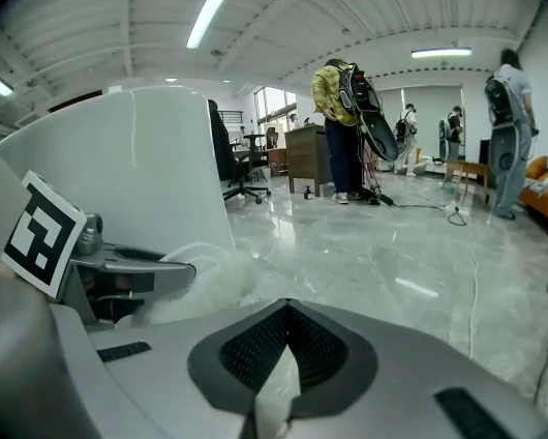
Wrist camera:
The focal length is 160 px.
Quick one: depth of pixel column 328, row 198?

Looks like 154.3 cm.

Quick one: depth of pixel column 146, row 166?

Looks like 19.8 cm.

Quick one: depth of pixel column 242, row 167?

Looks like 157.2 cm.

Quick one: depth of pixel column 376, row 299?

Looks like 38.8 cm.

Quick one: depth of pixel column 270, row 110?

Looks like 521.4 cm.

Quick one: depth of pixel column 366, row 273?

Looks like 50.2 cm.

